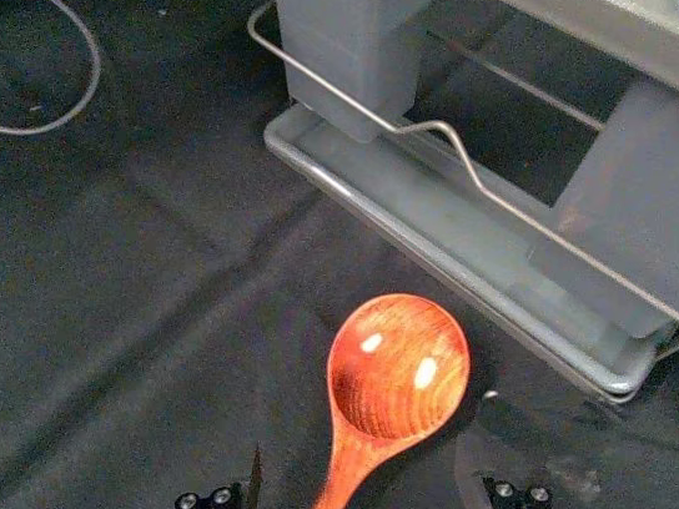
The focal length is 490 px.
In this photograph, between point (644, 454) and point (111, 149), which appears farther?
point (111, 149)

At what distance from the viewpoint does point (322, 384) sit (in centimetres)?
23.7

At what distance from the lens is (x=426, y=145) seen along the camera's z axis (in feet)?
0.959

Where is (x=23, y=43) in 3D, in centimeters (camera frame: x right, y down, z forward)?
(-23.2, -15.5, 35.5)

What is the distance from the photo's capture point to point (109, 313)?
0.839 feet

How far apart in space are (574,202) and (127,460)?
0.724 feet

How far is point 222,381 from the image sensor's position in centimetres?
23.8

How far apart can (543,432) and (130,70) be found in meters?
0.343

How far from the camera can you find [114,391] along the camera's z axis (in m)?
0.236

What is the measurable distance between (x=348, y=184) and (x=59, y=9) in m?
0.278

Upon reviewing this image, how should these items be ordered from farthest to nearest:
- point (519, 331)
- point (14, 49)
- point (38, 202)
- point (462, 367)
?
point (14, 49) > point (38, 202) > point (519, 331) > point (462, 367)

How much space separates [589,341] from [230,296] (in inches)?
7.01

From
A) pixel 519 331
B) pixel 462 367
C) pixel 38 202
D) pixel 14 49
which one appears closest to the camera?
pixel 462 367

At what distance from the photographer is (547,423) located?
0.229 metres

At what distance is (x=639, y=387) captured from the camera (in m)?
0.238

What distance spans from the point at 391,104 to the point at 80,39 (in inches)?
10.05

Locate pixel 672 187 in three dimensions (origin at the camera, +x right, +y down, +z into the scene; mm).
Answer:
(101, -20, 152)

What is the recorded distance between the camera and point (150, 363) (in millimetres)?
243

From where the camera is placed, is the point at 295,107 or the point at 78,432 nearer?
the point at 78,432

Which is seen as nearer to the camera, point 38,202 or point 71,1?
point 38,202

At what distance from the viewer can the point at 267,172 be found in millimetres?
300

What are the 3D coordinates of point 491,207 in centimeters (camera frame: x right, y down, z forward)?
(8.4, -2.6, 27.5)

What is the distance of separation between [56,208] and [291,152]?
144 millimetres
